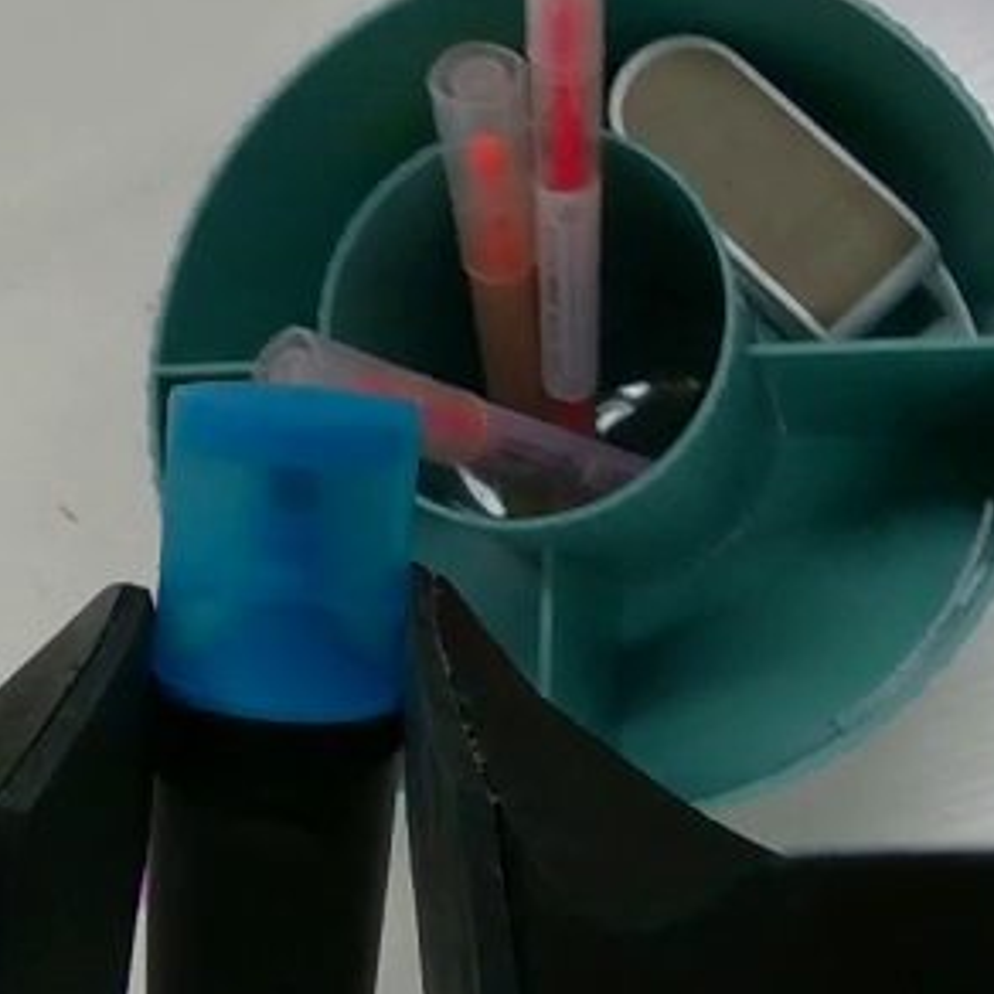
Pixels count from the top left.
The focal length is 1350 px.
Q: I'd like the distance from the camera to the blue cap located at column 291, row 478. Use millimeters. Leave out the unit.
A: 128
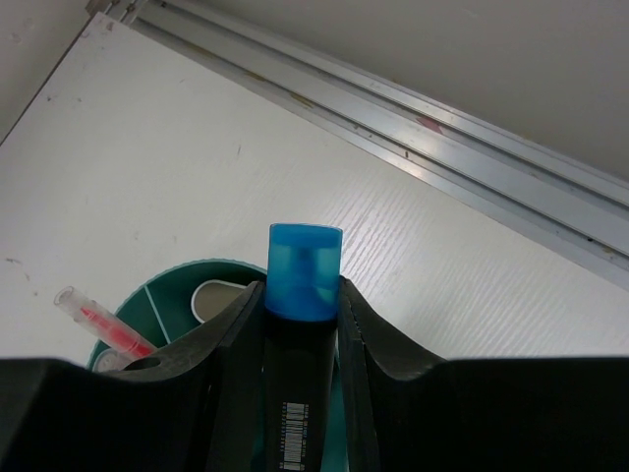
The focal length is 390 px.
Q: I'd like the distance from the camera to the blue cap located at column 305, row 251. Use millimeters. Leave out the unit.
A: 128
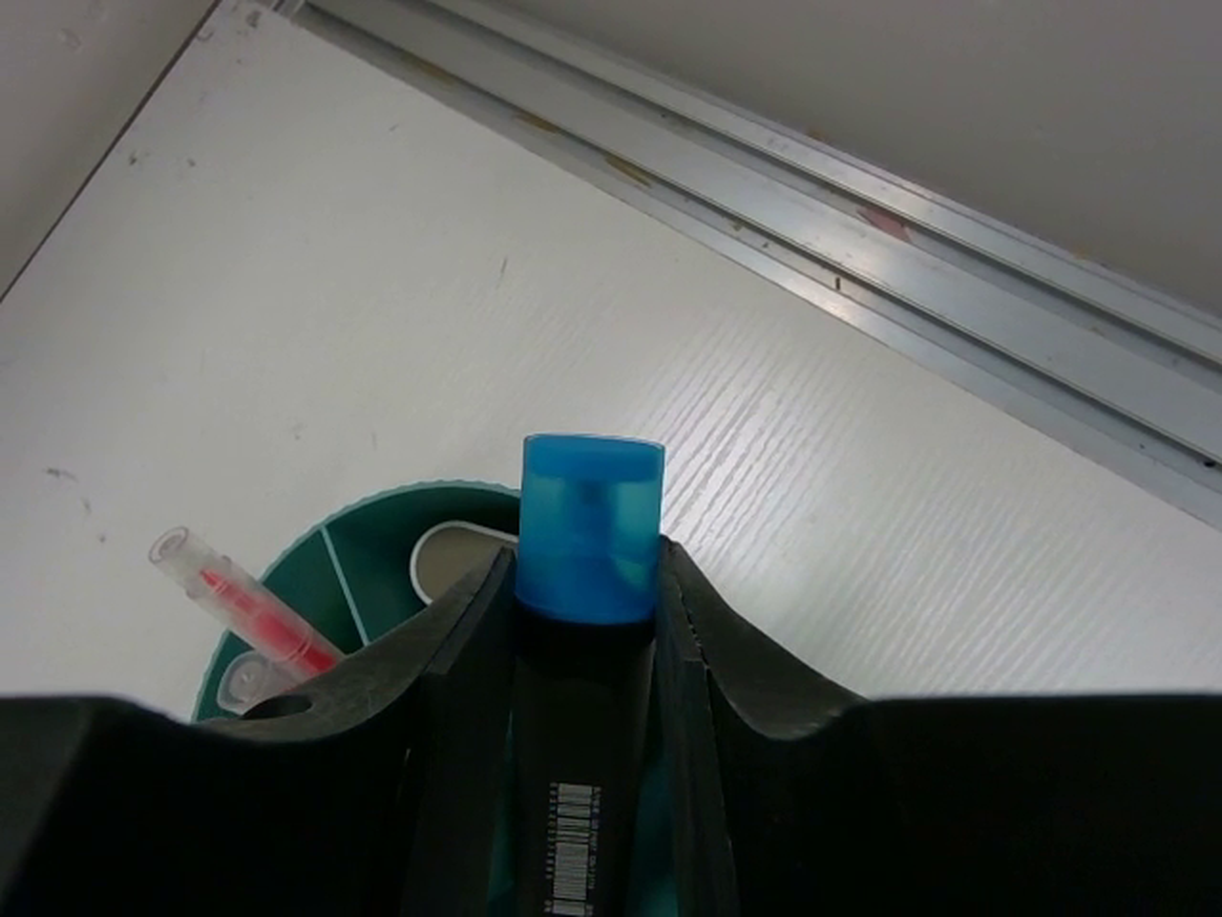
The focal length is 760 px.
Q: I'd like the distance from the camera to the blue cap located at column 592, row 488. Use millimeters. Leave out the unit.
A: 129
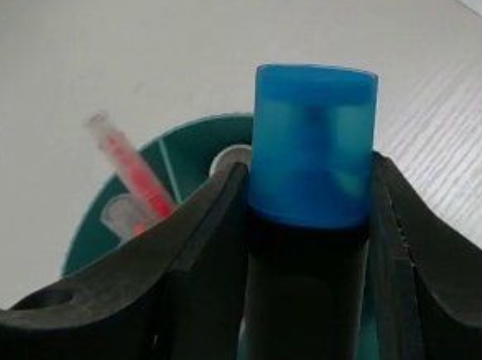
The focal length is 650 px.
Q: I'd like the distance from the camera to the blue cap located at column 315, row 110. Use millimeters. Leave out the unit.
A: 128
